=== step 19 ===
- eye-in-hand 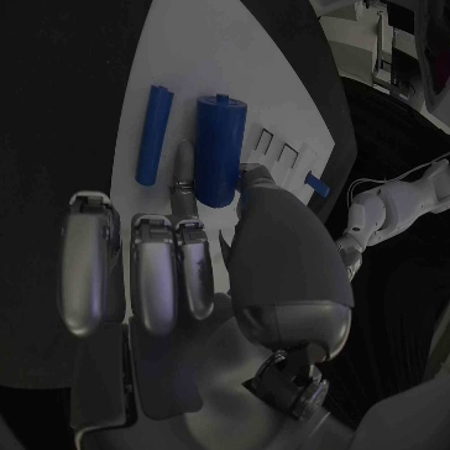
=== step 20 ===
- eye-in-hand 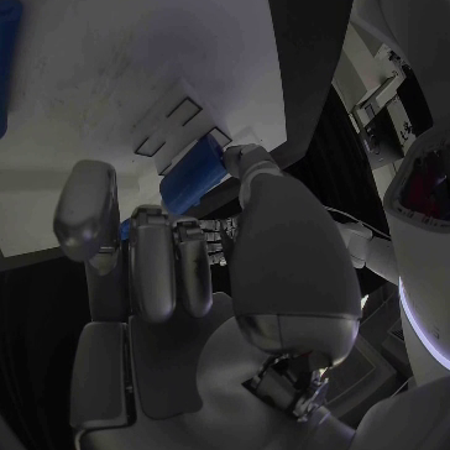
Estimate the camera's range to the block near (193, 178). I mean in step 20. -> around 12.5 cm
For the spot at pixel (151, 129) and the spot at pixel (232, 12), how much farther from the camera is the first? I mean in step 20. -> around 3.9 cm
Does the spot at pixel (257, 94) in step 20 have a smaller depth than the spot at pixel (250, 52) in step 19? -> no
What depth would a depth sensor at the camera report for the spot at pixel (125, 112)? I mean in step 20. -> around 8.5 cm
